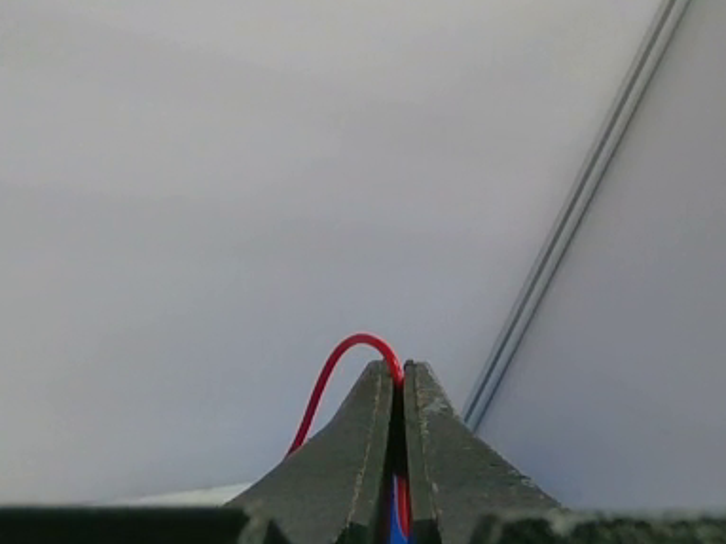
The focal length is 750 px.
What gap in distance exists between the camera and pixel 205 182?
764 millimetres

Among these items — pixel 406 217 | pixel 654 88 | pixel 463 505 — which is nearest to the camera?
pixel 463 505

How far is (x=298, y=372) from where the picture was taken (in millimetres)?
977

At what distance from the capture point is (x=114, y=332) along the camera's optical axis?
0.80m

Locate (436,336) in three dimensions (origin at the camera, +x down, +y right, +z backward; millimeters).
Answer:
(94, 109, -1085)

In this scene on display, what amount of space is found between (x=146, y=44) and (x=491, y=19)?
0.39 metres

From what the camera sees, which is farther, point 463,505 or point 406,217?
point 406,217

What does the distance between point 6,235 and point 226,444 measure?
16.24 inches

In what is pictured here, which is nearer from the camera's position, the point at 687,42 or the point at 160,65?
the point at 160,65

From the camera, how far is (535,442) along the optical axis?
44.82 inches

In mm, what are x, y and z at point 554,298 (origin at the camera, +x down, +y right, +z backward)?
(41, 293, -1125)

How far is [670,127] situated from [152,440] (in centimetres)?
78.2

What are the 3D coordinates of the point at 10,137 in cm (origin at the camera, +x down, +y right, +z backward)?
(-11.4, -29.8, -64.8)

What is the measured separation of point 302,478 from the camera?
0.284ft

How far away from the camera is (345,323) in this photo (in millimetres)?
974

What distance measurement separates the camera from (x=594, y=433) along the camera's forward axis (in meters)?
1.05

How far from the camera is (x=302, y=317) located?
36.61 inches

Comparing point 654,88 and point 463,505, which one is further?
point 654,88

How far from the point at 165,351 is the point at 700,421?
2.198 feet

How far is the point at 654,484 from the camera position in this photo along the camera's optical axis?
0.98m

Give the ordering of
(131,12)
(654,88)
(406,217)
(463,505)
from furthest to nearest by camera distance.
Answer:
(654,88) → (406,217) → (131,12) → (463,505)

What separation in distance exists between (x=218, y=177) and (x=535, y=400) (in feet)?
2.08

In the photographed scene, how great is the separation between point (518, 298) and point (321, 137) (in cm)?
47.7
